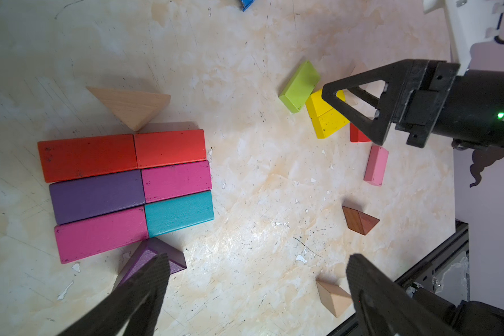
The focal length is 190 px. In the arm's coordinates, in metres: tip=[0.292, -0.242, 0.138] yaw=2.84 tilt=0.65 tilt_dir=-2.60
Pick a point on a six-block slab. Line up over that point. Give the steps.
Six-block slab: at (128, 187)
Spot straight below the gripper: (206, 211)
Gap right in the image ≈ -0.065 m
Gap up in the image ≈ 0.028 m
Image right, in the arm's axes = (cos(yaw), sin(yaw)) = (cos(2.84), sin(2.84)) = (-0.955, 0.297)
Image up, in the arm's axes = (-sin(yaw), cos(yaw)) = (-0.297, -0.955)
Move = gap right × image right + gap up × image up = -0.065 × (-0.955, 0.297) + 0.028 × (-0.297, -0.955) = (0.054, -0.046) m
New position = tip + move = (0.292, -0.242) + (0.054, -0.046) = (0.346, -0.288) m
Length of the move = √(0.054² + (-0.046)²) = 0.071 m
Lined up before the move (within 0.02 m)? 0.071 ≥ 0.02, so no
